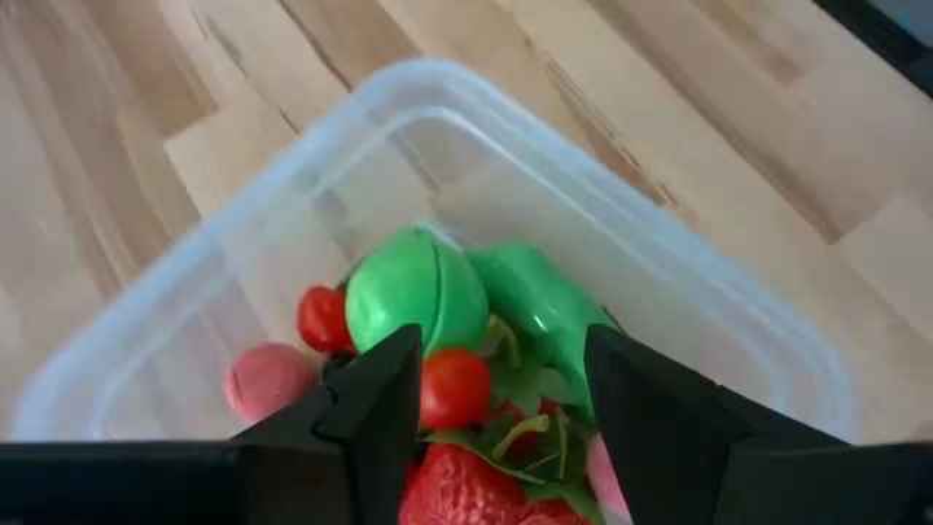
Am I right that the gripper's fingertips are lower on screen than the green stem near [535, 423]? No.
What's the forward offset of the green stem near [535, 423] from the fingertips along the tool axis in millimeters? That'd be 24 millimeters.
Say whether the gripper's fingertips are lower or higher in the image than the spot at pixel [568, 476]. The gripper's fingertips are higher in the image.
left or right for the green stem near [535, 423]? right
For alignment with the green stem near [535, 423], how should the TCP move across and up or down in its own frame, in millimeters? It's 10 millimeters right and 40 millimeters down in the gripper's frame.
